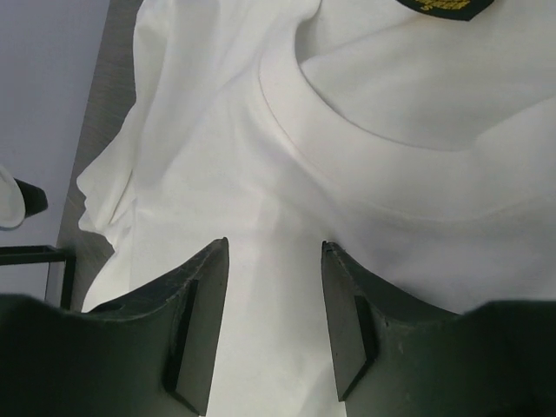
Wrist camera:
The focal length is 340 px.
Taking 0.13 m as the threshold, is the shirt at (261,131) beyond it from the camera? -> Yes
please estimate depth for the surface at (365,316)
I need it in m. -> 0.073
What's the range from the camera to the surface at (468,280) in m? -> 0.106
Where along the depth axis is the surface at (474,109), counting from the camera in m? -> 0.115
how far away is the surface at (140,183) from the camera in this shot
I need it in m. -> 0.238
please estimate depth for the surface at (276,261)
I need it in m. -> 0.171
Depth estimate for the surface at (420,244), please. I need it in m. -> 0.121
